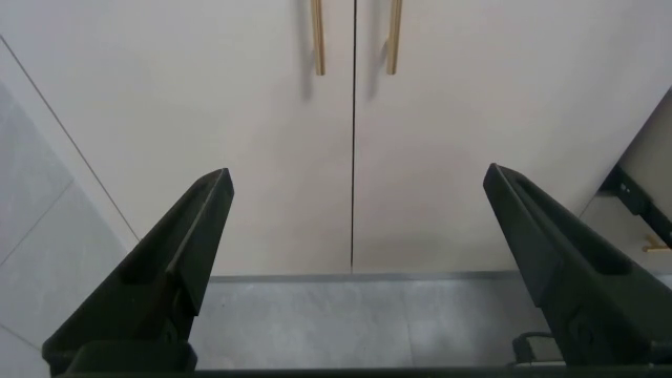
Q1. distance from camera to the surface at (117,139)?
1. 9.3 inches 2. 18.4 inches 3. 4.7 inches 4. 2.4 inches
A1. 2

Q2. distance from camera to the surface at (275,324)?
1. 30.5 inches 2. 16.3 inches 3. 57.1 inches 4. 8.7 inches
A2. 1

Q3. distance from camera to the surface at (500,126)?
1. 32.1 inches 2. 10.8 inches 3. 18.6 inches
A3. 3

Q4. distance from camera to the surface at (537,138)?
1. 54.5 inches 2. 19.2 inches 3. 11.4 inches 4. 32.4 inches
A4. 2

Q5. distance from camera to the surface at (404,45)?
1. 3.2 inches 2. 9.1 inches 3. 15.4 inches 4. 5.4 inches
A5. 3

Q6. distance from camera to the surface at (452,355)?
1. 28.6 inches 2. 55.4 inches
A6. 1

